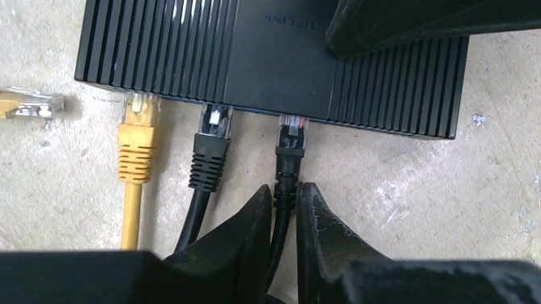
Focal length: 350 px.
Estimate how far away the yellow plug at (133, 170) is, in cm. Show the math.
Actual size: about 1.1 cm
Opposite edges: (118, 169), (150, 173)
Size in the image = sqrt((150 - 118)^2 + (173 - 169)^2) = 32 px
Depth = focal length * actual size / size in the image = 350 * 1.1 / 32 = 12.0 cm
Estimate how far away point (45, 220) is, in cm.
14.1
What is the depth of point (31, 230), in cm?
14.0
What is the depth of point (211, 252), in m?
0.08
